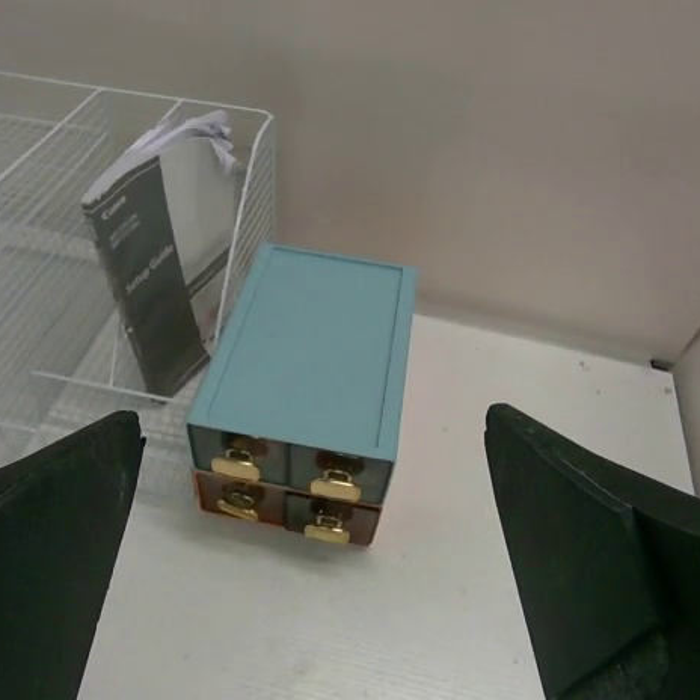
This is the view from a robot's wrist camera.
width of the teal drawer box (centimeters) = 15.8
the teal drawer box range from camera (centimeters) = 46.7
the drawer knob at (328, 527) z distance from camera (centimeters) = 51.4
